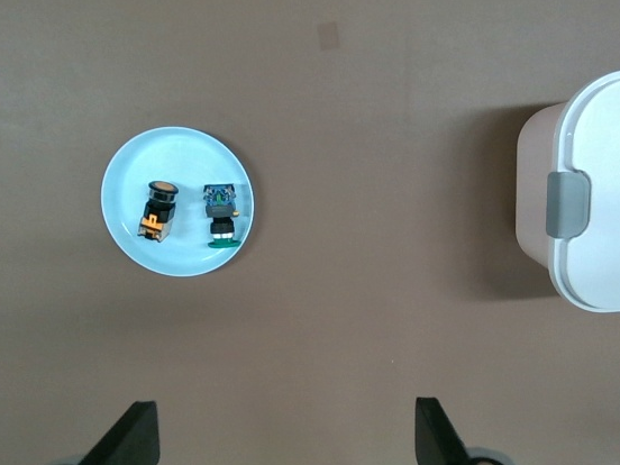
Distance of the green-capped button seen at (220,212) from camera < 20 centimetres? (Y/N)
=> N
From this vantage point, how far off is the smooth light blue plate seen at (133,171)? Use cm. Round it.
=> ~54 centimetres
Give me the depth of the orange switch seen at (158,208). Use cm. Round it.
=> ~52 centimetres
